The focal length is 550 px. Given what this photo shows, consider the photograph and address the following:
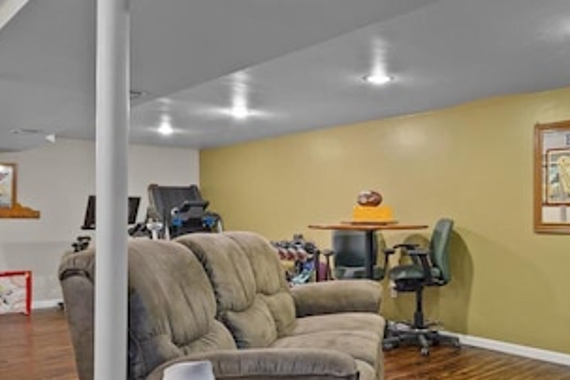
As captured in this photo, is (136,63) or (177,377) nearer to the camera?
(177,377)

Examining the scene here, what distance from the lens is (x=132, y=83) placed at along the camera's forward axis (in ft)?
11.5

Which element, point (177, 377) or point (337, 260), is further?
point (337, 260)

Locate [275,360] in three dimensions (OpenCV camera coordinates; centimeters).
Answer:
(-2, 58, 185)

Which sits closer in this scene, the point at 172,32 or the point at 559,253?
the point at 172,32

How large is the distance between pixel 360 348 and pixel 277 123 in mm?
3789

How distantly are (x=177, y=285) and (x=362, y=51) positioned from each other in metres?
1.83

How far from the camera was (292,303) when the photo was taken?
3.49m

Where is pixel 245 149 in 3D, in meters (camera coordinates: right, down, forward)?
(-0.48, -0.54, 7.79)

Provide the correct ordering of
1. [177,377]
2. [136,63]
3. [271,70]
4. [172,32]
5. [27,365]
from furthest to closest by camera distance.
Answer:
[27,365] > [271,70] > [136,63] > [172,32] > [177,377]

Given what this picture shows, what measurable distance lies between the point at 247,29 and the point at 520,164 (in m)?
2.92

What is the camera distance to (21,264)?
7.60 m

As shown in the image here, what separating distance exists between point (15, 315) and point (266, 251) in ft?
15.5

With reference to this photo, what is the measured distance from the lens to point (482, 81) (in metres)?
4.00

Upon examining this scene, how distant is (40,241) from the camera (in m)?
7.72

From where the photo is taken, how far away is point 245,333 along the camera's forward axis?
2724 mm

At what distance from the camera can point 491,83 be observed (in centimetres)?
405

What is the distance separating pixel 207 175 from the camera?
8.57 metres

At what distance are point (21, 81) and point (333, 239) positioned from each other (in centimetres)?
311

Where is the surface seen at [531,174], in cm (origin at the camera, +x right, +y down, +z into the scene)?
(206, -14, 427)

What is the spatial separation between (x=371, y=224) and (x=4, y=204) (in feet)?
16.3

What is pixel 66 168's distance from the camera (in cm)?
790

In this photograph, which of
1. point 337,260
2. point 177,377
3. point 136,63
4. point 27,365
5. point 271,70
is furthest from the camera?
point 337,260
